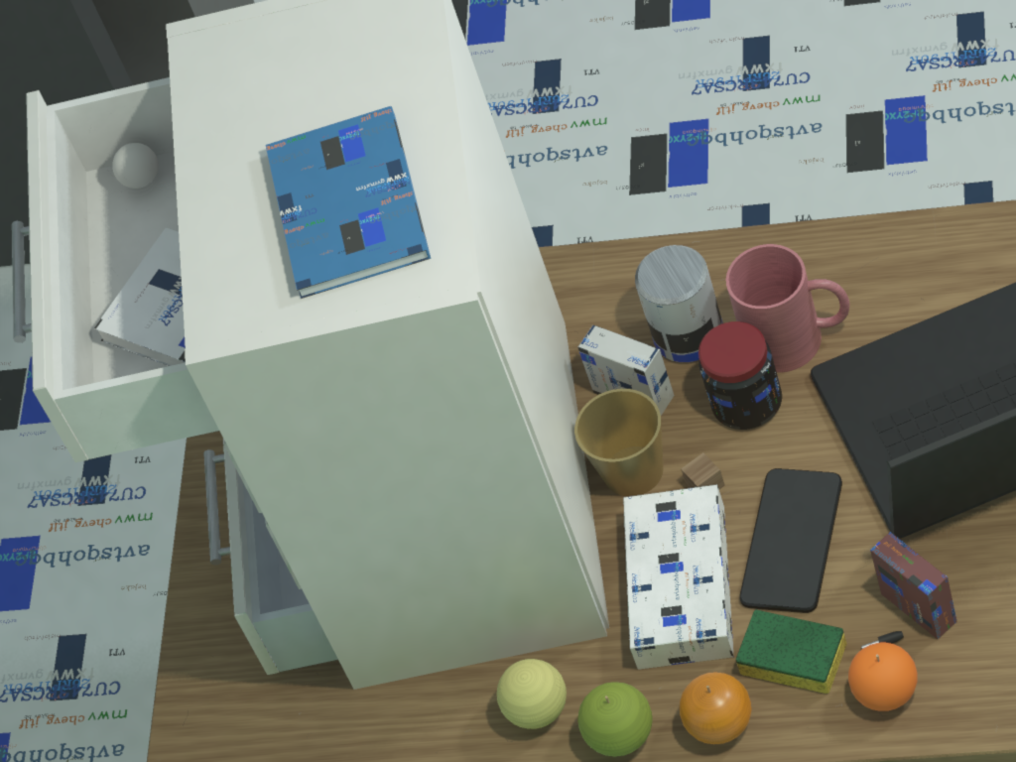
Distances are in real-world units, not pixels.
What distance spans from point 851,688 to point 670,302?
1.485 ft

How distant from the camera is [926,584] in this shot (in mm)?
3047

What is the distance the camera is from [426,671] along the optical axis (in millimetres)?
3206

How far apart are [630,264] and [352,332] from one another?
0.73 m

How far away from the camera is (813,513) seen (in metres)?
3.21

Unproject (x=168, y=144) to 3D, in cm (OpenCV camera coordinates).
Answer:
(-32.1, -22.4, 309.3)

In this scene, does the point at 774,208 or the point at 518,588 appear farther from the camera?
the point at 774,208

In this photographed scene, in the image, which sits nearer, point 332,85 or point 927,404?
point 332,85

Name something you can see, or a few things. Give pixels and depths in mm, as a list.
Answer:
- box (914, 585): 3053 mm

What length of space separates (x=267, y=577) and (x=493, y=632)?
0.24 metres

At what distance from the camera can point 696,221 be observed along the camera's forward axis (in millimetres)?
4264

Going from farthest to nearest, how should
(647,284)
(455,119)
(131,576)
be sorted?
(131,576) > (647,284) > (455,119)

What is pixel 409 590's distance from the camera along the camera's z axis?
3.09 metres

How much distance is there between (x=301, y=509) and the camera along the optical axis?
9.726ft

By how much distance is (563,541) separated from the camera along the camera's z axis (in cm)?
305.0

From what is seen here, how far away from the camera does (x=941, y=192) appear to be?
13.787 ft

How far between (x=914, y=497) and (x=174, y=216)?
2.437 feet

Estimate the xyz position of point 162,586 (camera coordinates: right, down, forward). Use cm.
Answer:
(-43.5, 25.9, 411.7)
